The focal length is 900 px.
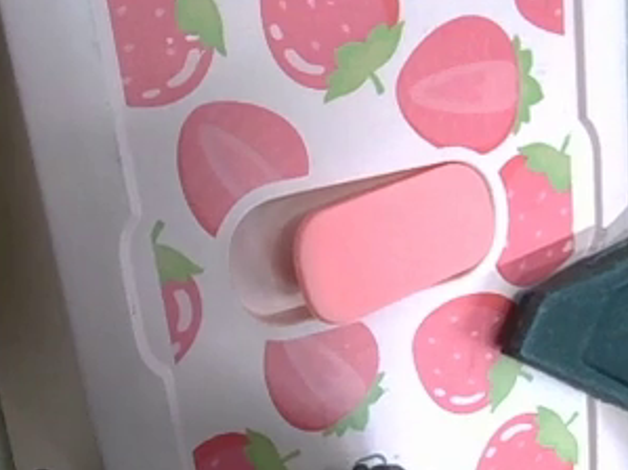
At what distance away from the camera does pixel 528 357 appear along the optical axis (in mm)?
154

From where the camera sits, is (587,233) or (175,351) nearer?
(175,351)

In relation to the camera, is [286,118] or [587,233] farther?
[587,233]

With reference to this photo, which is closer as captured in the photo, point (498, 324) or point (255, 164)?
point (255, 164)

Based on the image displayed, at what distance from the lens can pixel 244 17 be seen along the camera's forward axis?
0.422 ft

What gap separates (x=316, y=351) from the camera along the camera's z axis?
0.462ft

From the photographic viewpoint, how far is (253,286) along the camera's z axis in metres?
0.135

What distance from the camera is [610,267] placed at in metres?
0.158

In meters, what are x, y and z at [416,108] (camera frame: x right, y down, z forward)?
(0.016, -0.019, 0.143)

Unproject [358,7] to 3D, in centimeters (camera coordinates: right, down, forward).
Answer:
(0.6, -3.3, 13.6)

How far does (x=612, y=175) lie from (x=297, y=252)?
63 millimetres

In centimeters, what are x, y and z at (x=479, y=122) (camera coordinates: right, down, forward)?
(2.6, -1.8, 14.8)

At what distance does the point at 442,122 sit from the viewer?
0.145 metres

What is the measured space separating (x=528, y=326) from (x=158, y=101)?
2.83 inches

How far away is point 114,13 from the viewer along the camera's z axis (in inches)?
4.79

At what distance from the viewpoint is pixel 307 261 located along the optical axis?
0.134 m

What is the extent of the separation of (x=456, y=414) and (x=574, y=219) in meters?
0.040

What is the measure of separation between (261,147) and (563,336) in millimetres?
63

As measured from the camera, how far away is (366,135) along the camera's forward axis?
5.48 inches
